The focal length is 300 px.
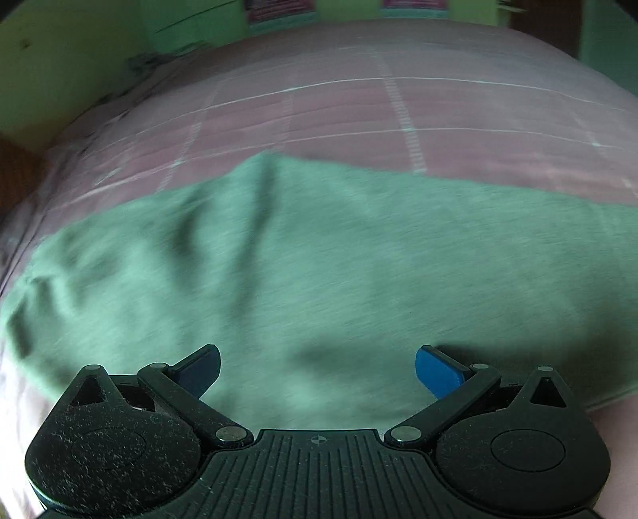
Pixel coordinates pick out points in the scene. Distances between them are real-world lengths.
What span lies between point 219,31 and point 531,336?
196.3 centimetres

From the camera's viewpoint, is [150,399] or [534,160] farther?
[534,160]

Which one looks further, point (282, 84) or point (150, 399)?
point (282, 84)

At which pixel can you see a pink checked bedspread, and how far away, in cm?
(359, 107), 34.0 cm

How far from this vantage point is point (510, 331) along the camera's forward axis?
0.150 meters

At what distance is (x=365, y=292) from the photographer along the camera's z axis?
0.608 feet

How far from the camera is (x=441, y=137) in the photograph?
28.3 centimetres

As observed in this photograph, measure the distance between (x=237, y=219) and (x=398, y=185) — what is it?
137mm

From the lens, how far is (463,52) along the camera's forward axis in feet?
1.435

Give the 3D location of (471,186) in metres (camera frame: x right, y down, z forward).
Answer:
(0.127, -0.076, 0.216)

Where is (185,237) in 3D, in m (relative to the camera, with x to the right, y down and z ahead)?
(-0.113, -0.034, 0.234)

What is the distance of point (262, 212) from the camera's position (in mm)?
239

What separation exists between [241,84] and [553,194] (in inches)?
20.77

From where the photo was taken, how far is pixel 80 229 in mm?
256

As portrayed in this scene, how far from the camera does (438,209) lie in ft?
0.707

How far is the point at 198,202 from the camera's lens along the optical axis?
257 mm

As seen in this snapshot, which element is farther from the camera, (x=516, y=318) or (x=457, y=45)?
(x=457, y=45)

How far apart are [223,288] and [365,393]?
0.394 feet
